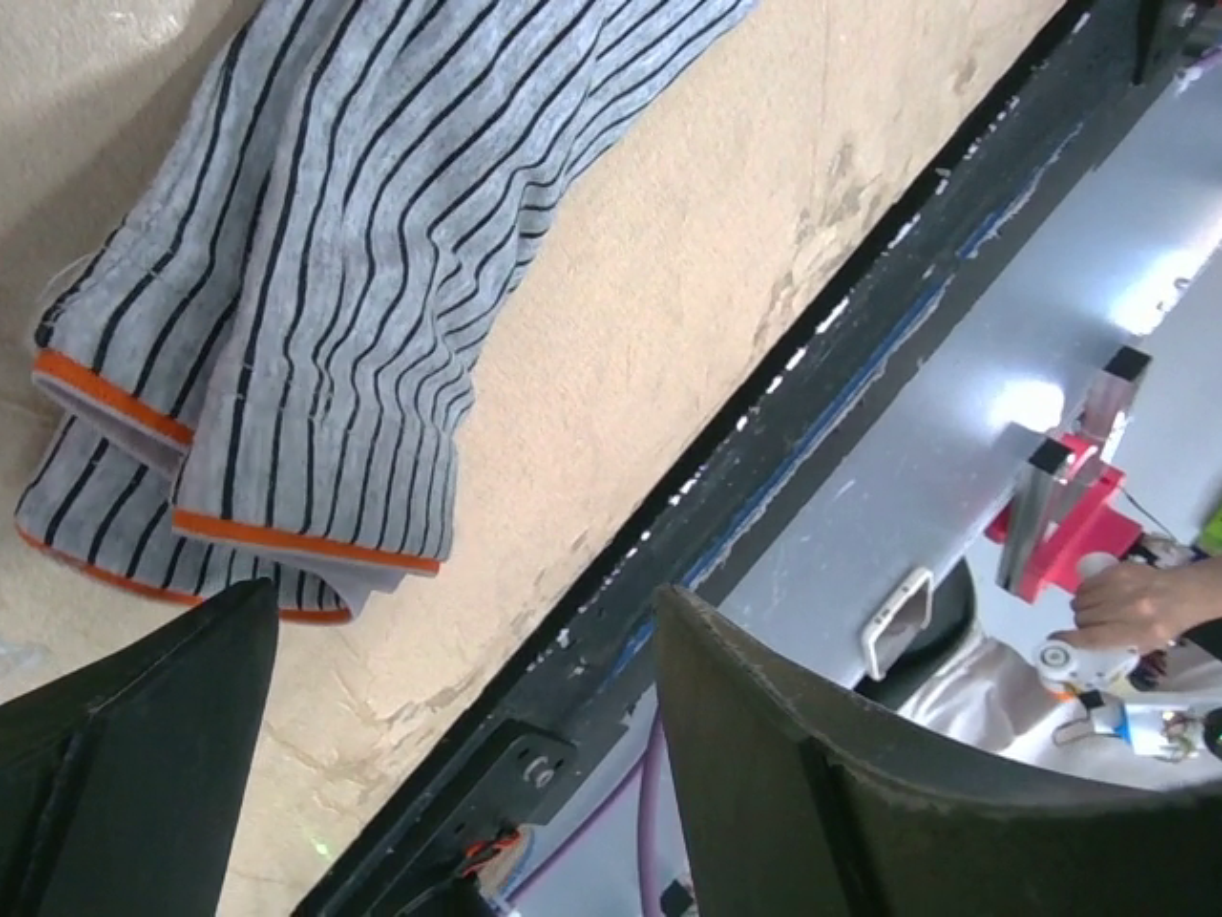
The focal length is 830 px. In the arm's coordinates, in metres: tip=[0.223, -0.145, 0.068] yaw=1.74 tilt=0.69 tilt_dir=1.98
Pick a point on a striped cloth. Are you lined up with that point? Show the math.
Striped cloth: pixel (264, 329)
Going straight down, the gripper lands at: (435, 570)
Error right in the image ≈ -0.018 m
Error up in the image ≈ 0.053 m
Image right, in the arm's axes = (cos(yaw), sin(yaw)) = (cos(1.74), sin(1.74)) = (-0.168, 0.986)
Image up, in the arm's axes = (-sin(yaw), cos(yaw)) = (-0.986, -0.168)
Move = error right × image right + error up × image up = -0.018 × (-0.168, 0.986) + 0.053 × (-0.986, -0.168) = (-0.049, -0.027) m
Target = tip + move = (0.223, -0.145) + (-0.049, -0.027) = (0.174, -0.172) m
Distance to move = √((-0.049)² + (-0.027)²) = 0.056 m
Lined up (within 0.02 m)? 0.056 ≥ 0.02, so no
